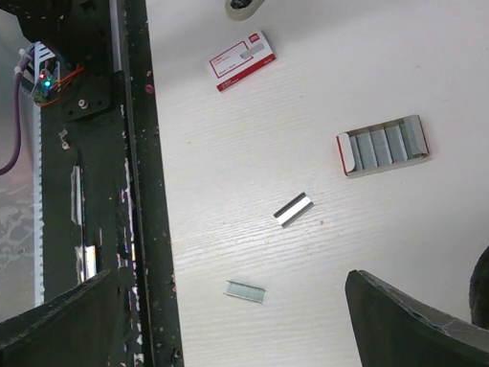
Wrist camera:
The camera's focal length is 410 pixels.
tool tip to the small red-edged box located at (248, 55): 34.4 centimeters
